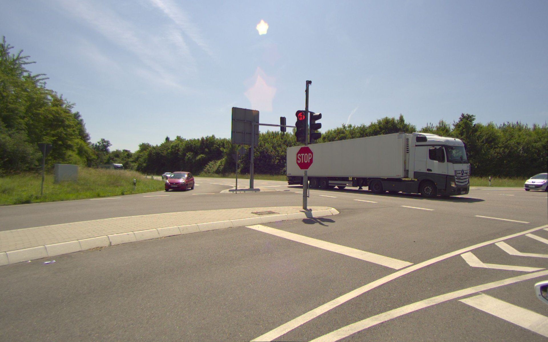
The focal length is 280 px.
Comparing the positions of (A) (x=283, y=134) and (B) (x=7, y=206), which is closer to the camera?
(B) (x=7, y=206)

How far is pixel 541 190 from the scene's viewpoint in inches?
807

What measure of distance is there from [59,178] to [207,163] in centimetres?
6033

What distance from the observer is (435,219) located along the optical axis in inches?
358

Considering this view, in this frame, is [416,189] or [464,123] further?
[464,123]

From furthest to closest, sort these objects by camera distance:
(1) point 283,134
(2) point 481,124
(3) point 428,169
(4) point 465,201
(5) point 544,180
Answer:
(1) point 283,134 > (2) point 481,124 > (5) point 544,180 > (3) point 428,169 > (4) point 465,201

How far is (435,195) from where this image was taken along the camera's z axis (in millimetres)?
16728

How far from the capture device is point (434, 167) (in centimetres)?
1660

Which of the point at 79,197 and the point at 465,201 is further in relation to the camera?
the point at 79,197

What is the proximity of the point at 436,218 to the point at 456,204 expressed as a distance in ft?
15.4

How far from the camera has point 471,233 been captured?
6.95 metres

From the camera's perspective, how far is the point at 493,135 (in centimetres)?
4689

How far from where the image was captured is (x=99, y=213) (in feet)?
30.6

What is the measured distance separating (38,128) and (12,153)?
752cm

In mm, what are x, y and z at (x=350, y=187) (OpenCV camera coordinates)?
(6353, 1187, 24098)

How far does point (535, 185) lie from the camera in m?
22.3

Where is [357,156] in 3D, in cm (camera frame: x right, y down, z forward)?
(618, -117, 2132)

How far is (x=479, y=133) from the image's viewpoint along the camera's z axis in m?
48.7

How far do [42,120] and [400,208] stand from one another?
26839mm

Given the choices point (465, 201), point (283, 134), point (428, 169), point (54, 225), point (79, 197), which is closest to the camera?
point (54, 225)

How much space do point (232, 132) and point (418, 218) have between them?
57.0ft

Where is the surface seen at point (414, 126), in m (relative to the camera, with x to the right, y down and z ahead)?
(27.35, -8.87, 55.62)

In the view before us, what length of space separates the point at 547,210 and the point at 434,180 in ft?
19.0
